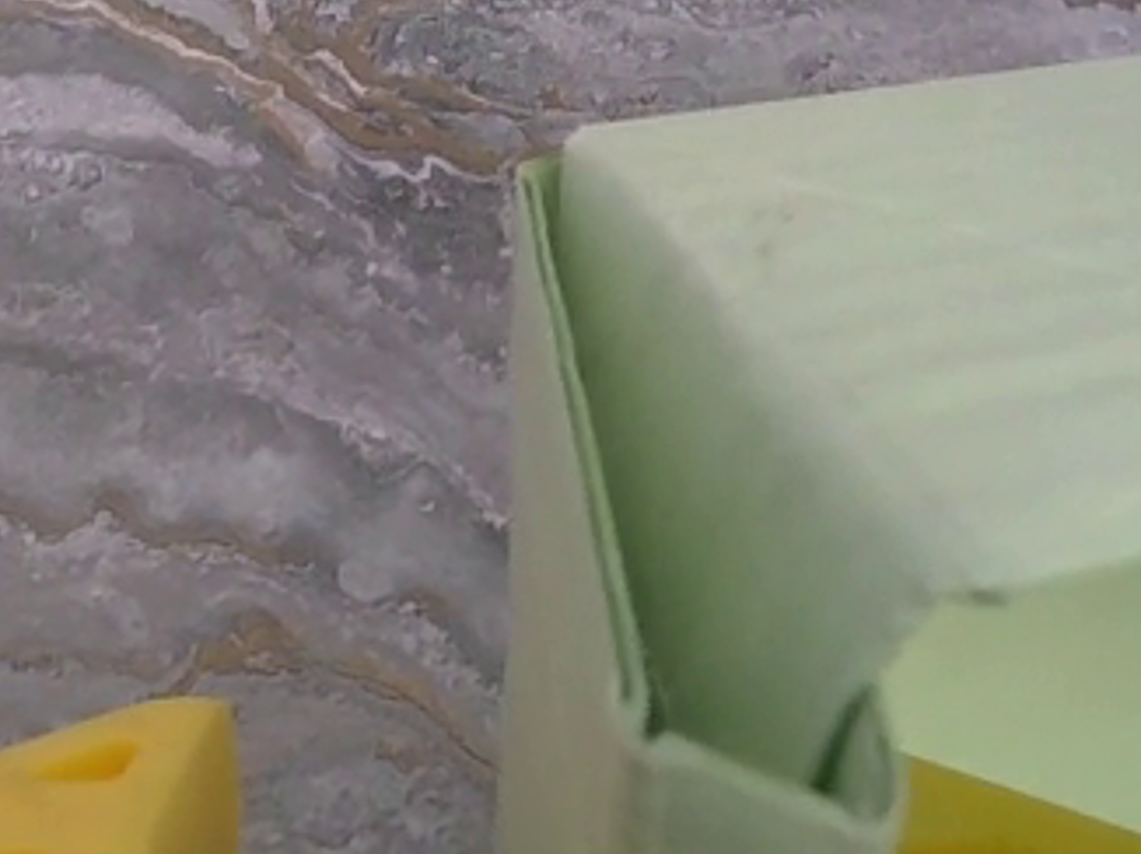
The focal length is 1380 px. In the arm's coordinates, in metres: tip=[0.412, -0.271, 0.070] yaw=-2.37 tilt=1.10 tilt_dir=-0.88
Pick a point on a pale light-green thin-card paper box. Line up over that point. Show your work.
Pale light-green thin-card paper box: pixel (1041, 428)
Going straight down, the gripper lands at: (442, 774)
Gap right in the picture ≈ 0.019 m
Gap up in the picture ≈ 0.002 m
Picture right, in the arm's axes = (cos(yaw), sin(yaw)) = (cos(-2.37), sin(-2.37)) = (-0.717, -0.697)
Picture up, in the arm's axes = (-sin(yaw), cos(yaw)) = (0.697, -0.717)
Move = gap right · picture right + gap up · picture up = 0.019 · (-0.717, -0.697) + 0.002 · (0.697, -0.717) = (-0.012, -0.015) m
Target = tip + move = (0.412, -0.271) + (-0.012, -0.015) = (0.400, -0.286) m
Length of the move = √((-0.012)² + (-0.015)²) = 0.019 m
Lined up already (within 0.02 m)? 0.019 < 0.02, so yes
